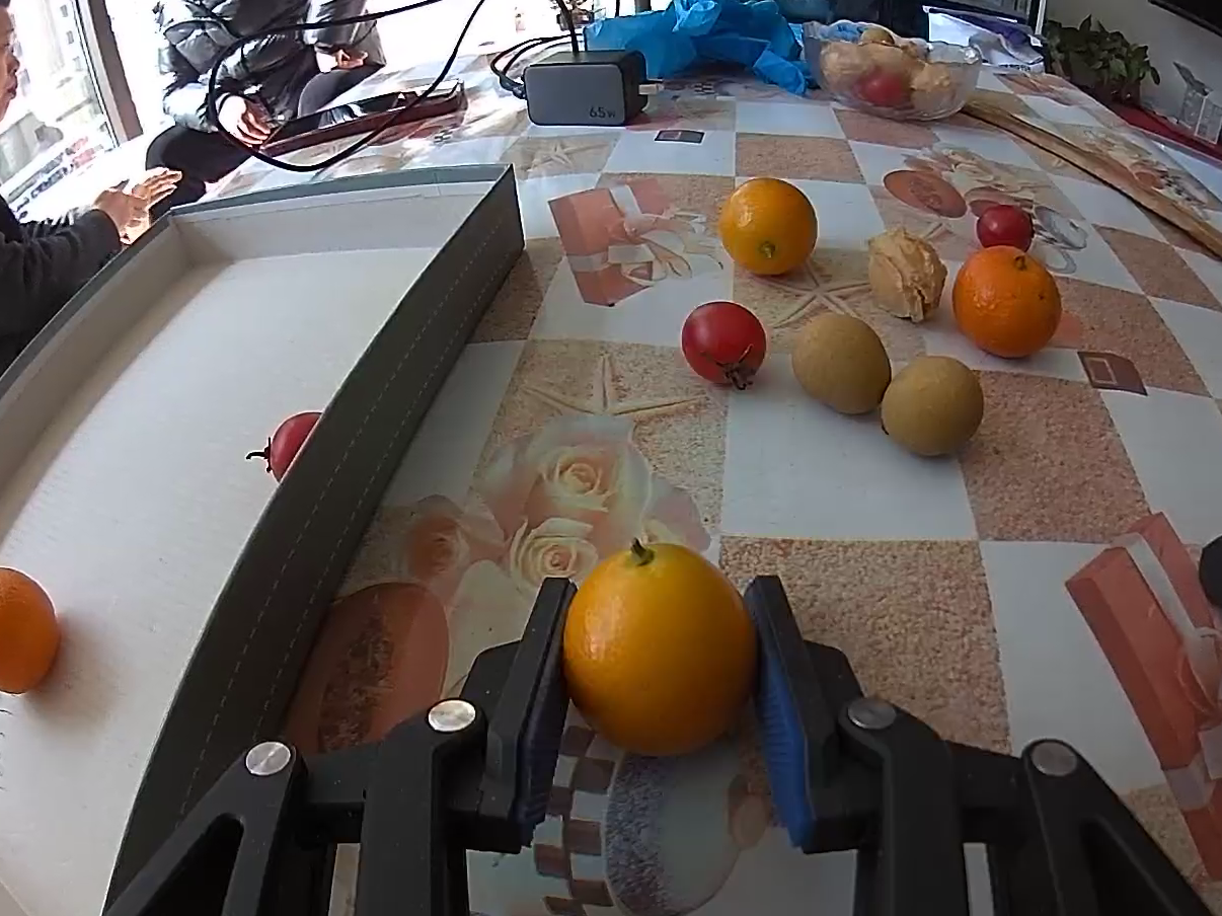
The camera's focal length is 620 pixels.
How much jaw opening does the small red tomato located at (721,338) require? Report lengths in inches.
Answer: Roughly 0.9 in.
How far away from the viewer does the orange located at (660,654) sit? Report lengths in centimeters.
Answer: About 9.0 cm.
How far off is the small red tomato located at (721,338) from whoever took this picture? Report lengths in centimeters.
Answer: Around 16.4 cm.
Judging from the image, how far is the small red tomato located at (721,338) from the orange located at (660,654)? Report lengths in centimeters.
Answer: That's roughly 9.7 cm.
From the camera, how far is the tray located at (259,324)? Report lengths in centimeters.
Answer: I'd estimate 20.8 cm.
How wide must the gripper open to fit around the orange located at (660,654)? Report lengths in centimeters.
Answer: It's about 3.1 cm across.
